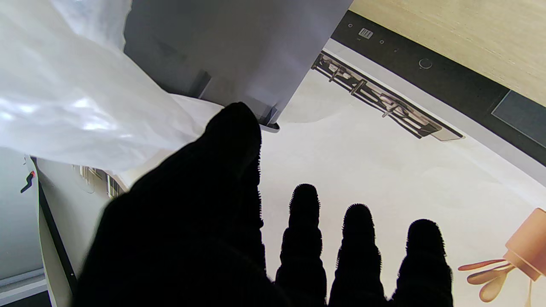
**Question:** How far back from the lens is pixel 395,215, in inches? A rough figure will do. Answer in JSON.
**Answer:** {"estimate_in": 17}

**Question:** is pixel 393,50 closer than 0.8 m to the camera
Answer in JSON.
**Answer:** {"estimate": true}

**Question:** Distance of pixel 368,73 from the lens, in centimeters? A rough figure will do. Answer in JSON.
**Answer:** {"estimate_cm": 49}

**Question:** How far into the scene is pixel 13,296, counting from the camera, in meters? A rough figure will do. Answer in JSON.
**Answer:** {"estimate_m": 1.53}

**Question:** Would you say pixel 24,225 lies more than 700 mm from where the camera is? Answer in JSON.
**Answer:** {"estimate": true}

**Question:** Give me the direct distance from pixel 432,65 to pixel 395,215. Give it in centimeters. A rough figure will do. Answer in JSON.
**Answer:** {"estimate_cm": 30}

